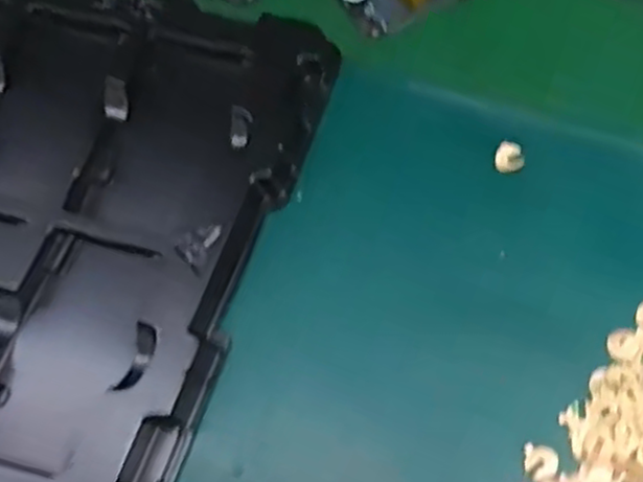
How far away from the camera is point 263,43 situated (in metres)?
0.499

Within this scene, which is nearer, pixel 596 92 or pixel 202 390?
pixel 202 390

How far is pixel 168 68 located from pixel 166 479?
259 millimetres

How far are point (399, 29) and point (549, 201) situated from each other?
6.75 inches

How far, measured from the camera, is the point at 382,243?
0.432 metres

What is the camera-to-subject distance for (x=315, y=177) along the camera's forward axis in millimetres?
459

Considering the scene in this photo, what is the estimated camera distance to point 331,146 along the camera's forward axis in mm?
464

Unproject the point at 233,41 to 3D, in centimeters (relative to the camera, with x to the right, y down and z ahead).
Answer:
(-4.9, -12.7, 51.1)

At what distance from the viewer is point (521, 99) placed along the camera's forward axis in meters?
0.475

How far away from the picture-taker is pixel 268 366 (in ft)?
1.370

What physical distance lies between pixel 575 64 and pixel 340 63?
0.519ft

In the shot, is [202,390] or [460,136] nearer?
[202,390]

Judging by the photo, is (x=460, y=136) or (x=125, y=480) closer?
(x=125, y=480)

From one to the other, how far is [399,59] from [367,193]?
11.3 centimetres

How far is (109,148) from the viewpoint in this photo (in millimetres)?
495

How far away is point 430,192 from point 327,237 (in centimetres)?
6.8

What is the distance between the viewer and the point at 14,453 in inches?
16.43

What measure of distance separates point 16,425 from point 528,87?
365mm

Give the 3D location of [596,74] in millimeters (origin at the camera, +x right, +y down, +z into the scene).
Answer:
(188, -115, 472)

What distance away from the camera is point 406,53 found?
50.5 cm

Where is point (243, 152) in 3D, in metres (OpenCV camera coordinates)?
(-0.042, -0.052, 0.471)
